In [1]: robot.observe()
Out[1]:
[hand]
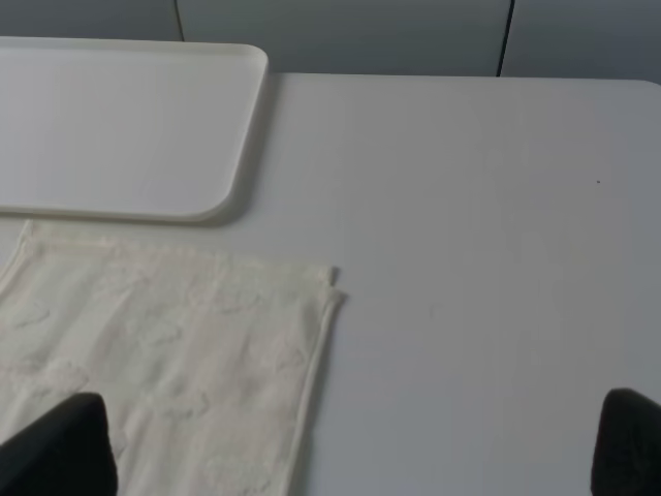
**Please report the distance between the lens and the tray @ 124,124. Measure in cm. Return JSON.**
{"estimate_cm": 55.2}

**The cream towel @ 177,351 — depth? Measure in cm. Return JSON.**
{"estimate_cm": 40.5}

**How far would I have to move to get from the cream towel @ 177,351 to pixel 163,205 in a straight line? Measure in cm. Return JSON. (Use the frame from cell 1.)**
{"estimate_cm": 13.6}

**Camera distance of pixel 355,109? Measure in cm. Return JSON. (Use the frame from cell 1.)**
{"estimate_cm": 56.3}

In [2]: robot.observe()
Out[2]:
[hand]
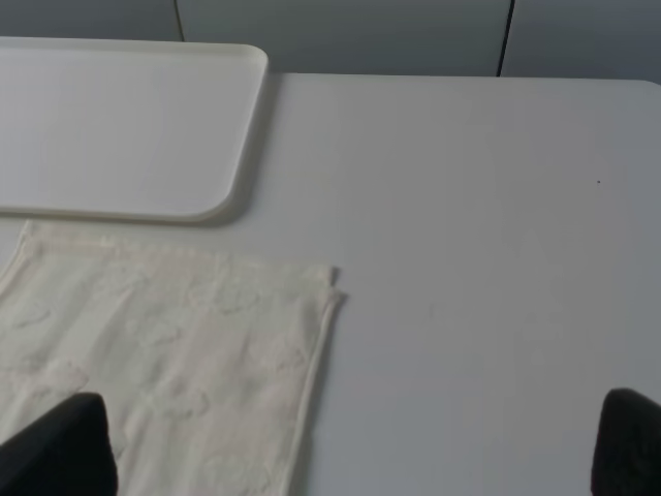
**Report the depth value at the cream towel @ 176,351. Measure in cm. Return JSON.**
{"estimate_cm": 40.5}

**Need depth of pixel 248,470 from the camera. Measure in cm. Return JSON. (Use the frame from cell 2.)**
{"estimate_cm": 35.6}

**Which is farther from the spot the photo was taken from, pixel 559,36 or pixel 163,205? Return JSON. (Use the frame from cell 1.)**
{"estimate": "pixel 559,36"}

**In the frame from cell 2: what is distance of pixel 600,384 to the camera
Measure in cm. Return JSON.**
{"estimate_cm": 40.0}

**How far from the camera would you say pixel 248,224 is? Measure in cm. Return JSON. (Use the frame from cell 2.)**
{"estimate_cm": 47.8}

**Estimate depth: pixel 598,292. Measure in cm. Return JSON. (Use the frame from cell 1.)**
{"estimate_cm": 44.3}

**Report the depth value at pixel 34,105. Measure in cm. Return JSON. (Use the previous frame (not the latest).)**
{"estimate_cm": 56.7}

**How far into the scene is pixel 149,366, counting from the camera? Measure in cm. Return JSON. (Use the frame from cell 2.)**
{"estimate_cm": 39.8}

